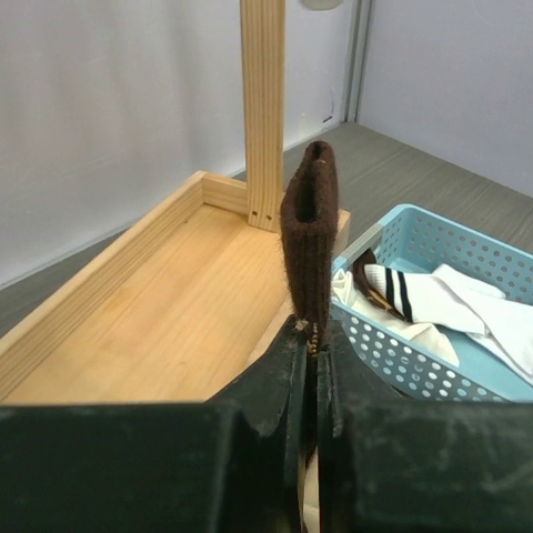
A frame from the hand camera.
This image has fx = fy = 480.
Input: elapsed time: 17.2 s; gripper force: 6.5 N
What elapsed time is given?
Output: 17.2 s
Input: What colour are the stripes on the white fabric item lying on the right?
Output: The stripes are black.
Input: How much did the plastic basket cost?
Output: Can't tell from the photo.
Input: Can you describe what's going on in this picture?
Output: A dark gripper is holding up a piece of brown knitted fabric that looks like a sock. Behind it are a shallow wooden tray with an upright post and a perforated plastic basket with some pale, sock-like items inside. They sit on a grey wood-look surface with pale panels behind.
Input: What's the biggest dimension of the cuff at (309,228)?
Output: 48 millimeters
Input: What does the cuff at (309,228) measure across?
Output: 12 millimeters
